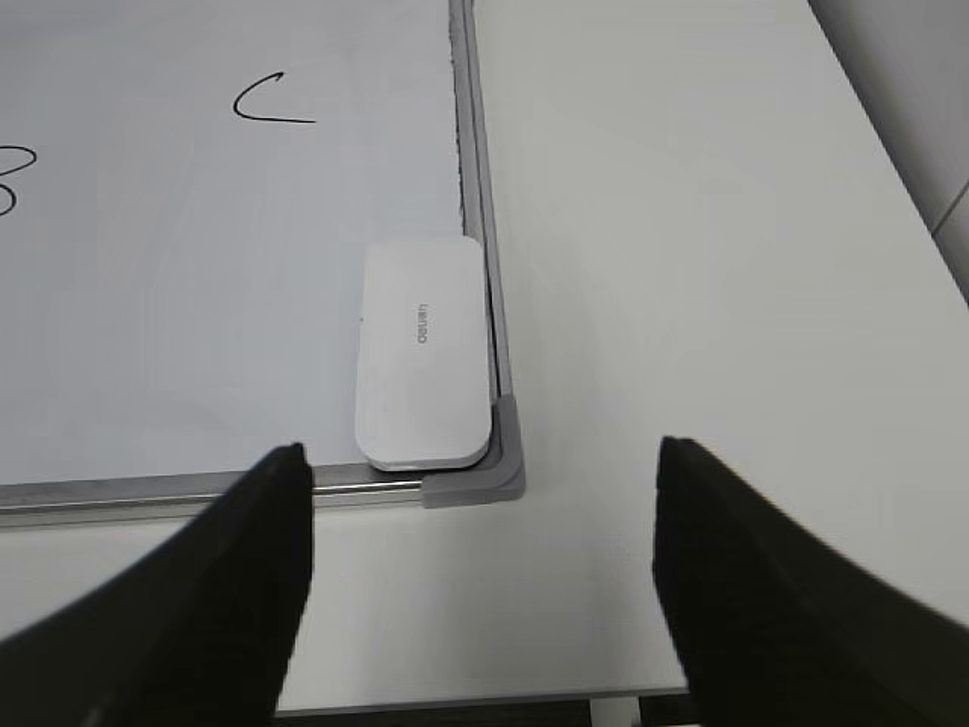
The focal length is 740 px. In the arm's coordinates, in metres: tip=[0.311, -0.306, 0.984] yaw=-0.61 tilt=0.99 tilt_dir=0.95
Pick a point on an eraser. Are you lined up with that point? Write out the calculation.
Eraser: at (421, 353)
Going straight down, the gripper lands at: (469, 678)
Offset right in the picture: about -0.022 m
Offset up in the picture: about 0.140 m
Picture right, in the arm's axes = (cos(yaw), sin(yaw)) = (cos(-0.61), sin(-0.61)) = (0.820, -0.573)
Picture up, in the arm's axes = (-sin(yaw), cos(yaw)) = (0.573, 0.820)
Move = offset right * picture right + offset up * picture up = -0.022 * (0.820, -0.573) + 0.140 * (0.573, 0.820) = (0.062, 0.127) m
Target = tip + move = (0.311, -0.306) + (0.062, 0.127) = (0.373, -0.179) m
Length of the move = sqrt(0.062^2 + 0.127^2) = 0.141 m
Lined up (within 0.02 m)? 0.141 >= 0.02, so no
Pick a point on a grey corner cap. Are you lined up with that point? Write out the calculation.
Grey corner cap: at (498, 462)
Going straight down, the gripper lands at: (469, 678)
Offset right in the picture: about 0.013 m
Offset up in the picture: about 0.084 m
Picture right, in the arm's axes = (cos(yaw), sin(yaw)) = (cos(-0.61), sin(-0.61)) = (0.820, -0.573)
Picture up, in the arm's axes = (-sin(yaw), cos(yaw)) = (0.573, 0.820)
Move = offset right * picture right + offset up * picture up = 0.013 * (0.820, -0.573) + 0.084 * (0.573, 0.820) = (0.059, 0.061) m
Target = tip + move = (0.311, -0.306) + (0.059, 0.061) = (0.370, -0.245) m
Length of the move = sqrt(0.059^2 + 0.061^2) = 0.085 m
Lined up (within 0.02 m)? 0.085 >= 0.02, so no
